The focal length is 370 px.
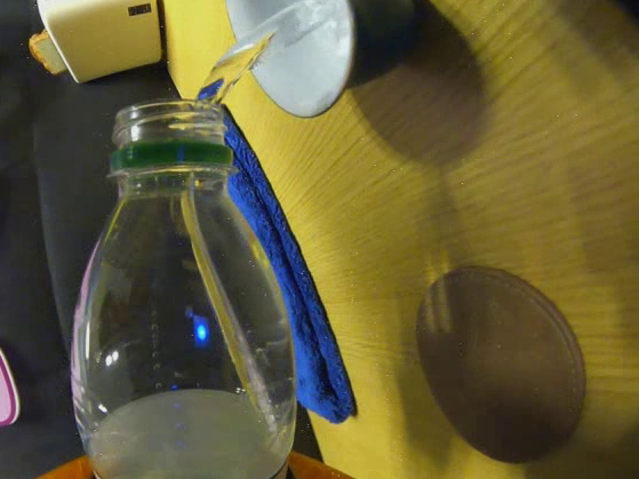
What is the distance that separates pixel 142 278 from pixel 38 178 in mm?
438

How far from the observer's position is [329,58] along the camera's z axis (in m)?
0.083

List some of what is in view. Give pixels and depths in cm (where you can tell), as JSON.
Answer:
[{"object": "water bottle", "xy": [184, 346]}, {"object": "round coaster", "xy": [500, 364], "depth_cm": 12.2}, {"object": "teacup", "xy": [303, 14]}, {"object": "wooden table", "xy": [480, 164], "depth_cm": 11.5}, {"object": "folded blue towel", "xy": [300, 324]}]

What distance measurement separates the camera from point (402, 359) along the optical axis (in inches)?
7.87

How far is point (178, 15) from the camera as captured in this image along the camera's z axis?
34.7cm

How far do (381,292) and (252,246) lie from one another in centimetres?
12.5

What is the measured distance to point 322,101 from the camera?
0.094m

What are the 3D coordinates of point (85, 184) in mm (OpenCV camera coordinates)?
(-287, -89, 397)

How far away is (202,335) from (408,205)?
11.3cm

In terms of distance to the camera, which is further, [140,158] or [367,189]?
[367,189]

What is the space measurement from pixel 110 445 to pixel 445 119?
0.154 metres

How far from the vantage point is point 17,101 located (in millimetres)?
386

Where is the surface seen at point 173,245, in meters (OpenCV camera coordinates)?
(-0.033, 0.001, 0.080)

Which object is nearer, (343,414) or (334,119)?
(334,119)

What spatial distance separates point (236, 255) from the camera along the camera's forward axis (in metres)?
0.088

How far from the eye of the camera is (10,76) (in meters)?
0.391

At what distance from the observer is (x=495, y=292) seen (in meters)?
0.124

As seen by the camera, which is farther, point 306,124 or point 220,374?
point 306,124
